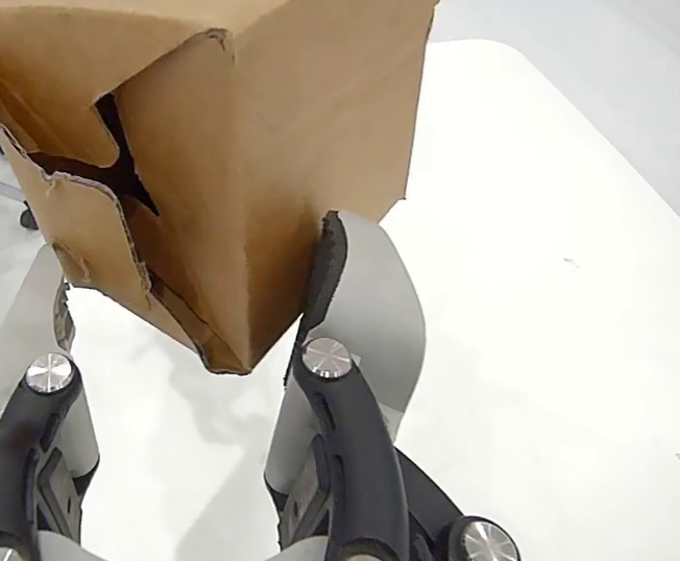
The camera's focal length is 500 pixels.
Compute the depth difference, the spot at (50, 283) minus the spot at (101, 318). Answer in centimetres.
-29.4 cm.
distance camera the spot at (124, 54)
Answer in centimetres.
8.1 cm.
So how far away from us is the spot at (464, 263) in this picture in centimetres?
48.6 cm.
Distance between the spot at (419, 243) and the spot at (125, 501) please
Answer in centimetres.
33.0 cm.
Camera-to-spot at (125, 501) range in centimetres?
32.2 cm.
